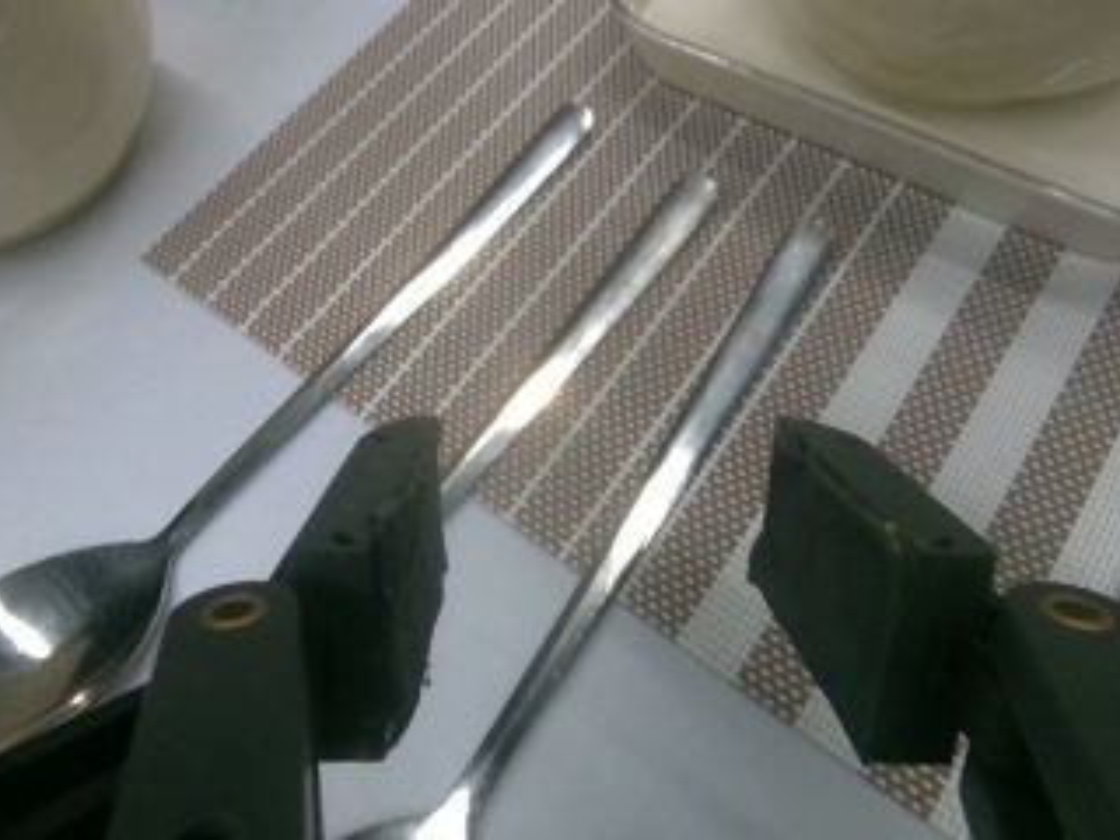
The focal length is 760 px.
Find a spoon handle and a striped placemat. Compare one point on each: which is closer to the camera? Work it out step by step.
Spoon handle: at (554, 145), depth ≈ 18.1 cm
Striped placemat: at (1023, 358), depth ≈ 14.5 cm
Comparison: 14.5 < 18.1
Closer: striped placemat
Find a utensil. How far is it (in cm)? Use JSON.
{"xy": [12, 656], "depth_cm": 13.3}
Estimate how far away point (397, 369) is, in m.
0.16
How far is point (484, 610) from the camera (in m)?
0.14
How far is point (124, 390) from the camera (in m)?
0.17
